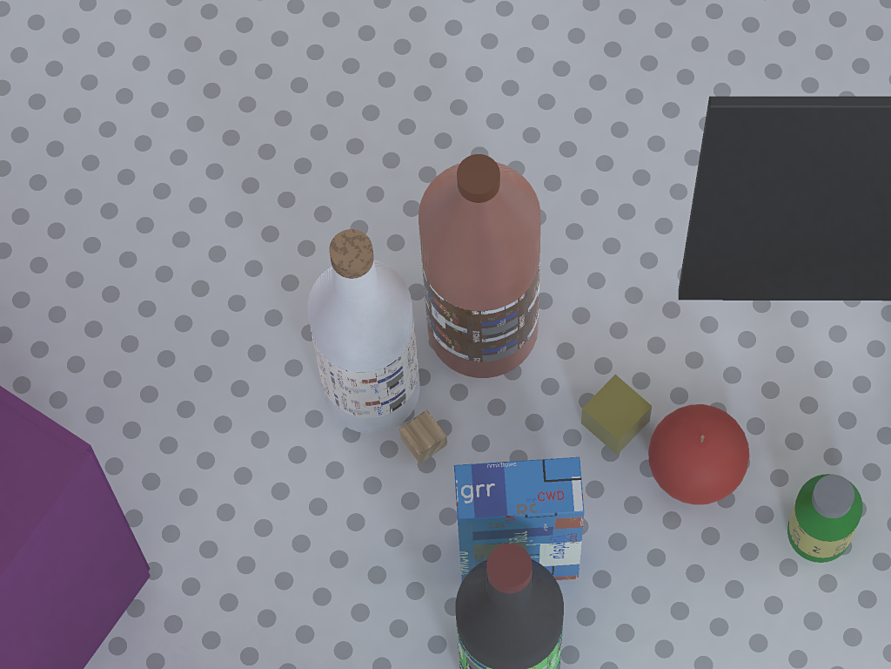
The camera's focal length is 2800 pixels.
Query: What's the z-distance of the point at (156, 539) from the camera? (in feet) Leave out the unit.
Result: 7.1
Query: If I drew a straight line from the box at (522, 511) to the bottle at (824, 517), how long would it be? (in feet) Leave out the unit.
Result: 0.8
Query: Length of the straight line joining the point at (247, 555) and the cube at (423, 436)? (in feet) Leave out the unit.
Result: 0.5
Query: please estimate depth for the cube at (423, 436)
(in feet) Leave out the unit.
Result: 7.1
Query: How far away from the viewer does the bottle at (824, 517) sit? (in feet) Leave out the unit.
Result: 6.8
